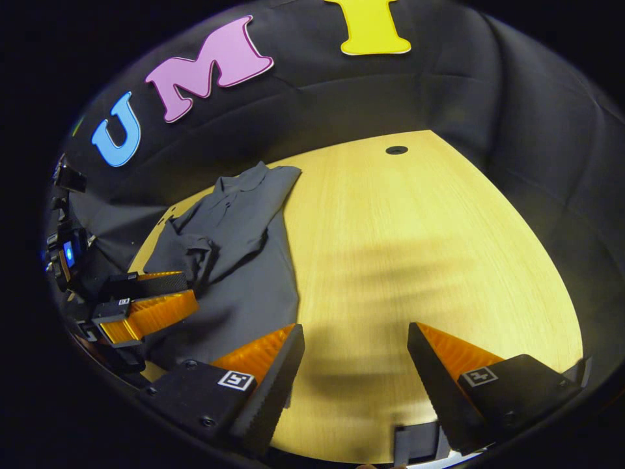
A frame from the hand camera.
How far do you reckon the spot at pixel (x=459, y=258) is from the spot at pixel (x=438, y=133)? [centimetres]
49.2
Please tell me the depth of the spot at pixel (x=459, y=258) as seen from the camera. [centimetres]
19.5
Work out how much farther the spot at pixel (x=387, y=117) lies from the camera than the spot at pixel (x=493, y=197) does. [centimetres]
23.5
State how much farther from the camera the spot at pixel (x=225, y=311) is than the spot at pixel (x=469, y=213). [centimetres]
4.1
